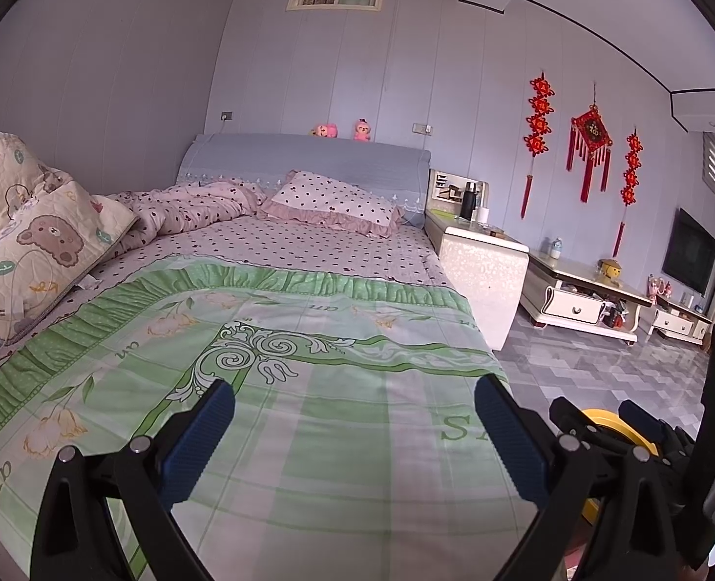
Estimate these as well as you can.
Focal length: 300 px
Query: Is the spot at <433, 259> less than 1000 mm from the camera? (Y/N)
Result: N.
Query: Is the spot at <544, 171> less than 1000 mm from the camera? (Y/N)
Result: N.
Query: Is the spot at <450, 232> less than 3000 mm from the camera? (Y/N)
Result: Y.
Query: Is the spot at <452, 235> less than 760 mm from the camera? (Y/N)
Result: N.
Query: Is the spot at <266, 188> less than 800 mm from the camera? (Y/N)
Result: N.
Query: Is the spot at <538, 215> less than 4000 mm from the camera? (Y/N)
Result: Y.
